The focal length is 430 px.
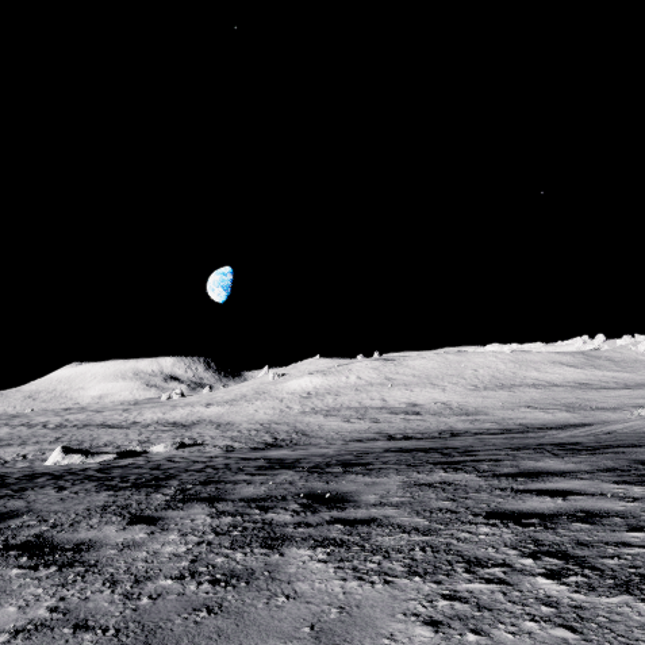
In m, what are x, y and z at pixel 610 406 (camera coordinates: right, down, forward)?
(27.19, 8.08, 39.53)

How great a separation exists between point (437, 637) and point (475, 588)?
1.68ft

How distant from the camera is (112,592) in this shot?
255 centimetres

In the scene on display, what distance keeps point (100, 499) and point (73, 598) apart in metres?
4.67

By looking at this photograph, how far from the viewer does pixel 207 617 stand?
82.5 inches

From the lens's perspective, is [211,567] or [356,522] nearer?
[211,567]

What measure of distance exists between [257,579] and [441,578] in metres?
1.04

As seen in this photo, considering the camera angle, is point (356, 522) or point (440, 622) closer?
point (440, 622)

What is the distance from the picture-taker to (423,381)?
67189 mm

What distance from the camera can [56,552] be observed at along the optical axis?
363 centimetres

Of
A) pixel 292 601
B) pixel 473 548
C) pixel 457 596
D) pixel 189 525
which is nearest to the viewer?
pixel 457 596

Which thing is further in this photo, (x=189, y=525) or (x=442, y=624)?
(x=189, y=525)

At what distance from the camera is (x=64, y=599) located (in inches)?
99.2

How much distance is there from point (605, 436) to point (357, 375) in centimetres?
6836

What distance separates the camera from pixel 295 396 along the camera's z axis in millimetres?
71713

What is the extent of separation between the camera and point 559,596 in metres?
1.89

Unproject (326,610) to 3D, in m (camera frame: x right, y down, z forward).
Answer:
(0.03, 1.32, 2.02)

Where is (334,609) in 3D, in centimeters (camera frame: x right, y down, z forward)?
(6, 132, 203)

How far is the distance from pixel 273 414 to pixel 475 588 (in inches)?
2276

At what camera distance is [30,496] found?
7.86 m

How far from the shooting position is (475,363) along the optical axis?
249ft

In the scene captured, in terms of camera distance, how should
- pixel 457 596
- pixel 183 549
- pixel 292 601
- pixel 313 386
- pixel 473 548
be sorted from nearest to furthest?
pixel 457 596 < pixel 292 601 < pixel 473 548 < pixel 183 549 < pixel 313 386

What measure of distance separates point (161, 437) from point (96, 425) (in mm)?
27962
